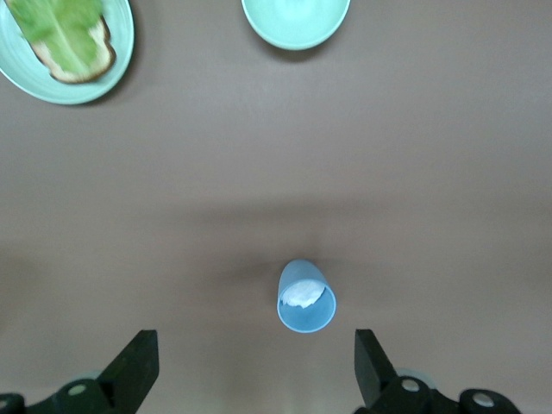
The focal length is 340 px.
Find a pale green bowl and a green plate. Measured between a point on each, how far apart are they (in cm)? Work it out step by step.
Pale green bowl: at (295, 16), depth ≈ 45.5 cm
Green plate: at (65, 100), depth ≈ 46.0 cm
Gap across the image ≈ 33.9 cm
Depth gap = 46.0 - 45.5 = 0.5 cm
Distance = sqrt(gap across the image^2 + depth gap^2) = sqrt(33.9^2 + 0.5^2) = 33.9 cm
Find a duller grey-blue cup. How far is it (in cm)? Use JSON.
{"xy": [305, 297], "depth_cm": 50.9}
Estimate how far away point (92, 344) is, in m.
0.572
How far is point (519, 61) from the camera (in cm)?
47.8
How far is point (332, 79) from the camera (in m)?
0.480
